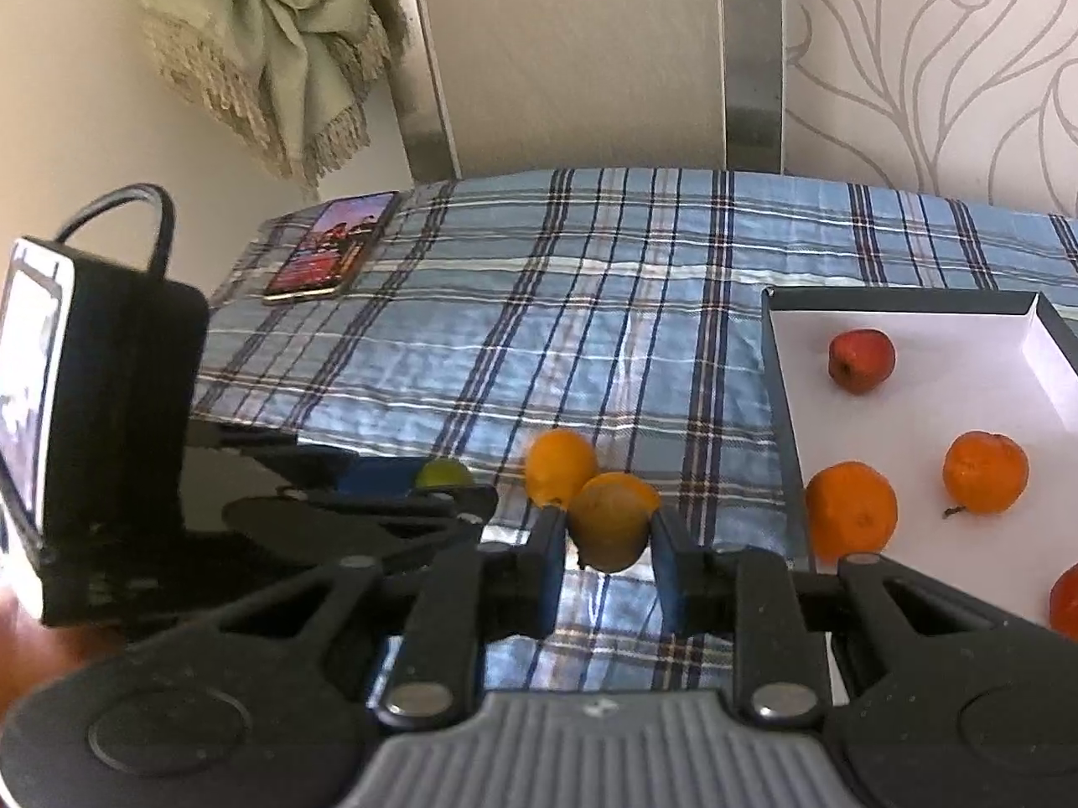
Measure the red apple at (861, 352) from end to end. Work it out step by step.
Actual size ≈ 3.3 cm
Opposite edges: (861, 328), (861, 395)
Size in pixels = 395 - 328 = 67 px
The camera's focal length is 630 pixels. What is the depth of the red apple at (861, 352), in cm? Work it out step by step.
Distance = focal length * actual size / size in pixels = 630 * 3.3 / 67 = 31.0 cm
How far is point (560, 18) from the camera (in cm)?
50.7
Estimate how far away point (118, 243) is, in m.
0.451
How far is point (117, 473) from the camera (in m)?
0.097
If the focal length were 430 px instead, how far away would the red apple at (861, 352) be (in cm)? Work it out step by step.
Distance = focal length * actual size / size in pixels = 430 * 3.3 / 67 = 21.2 cm
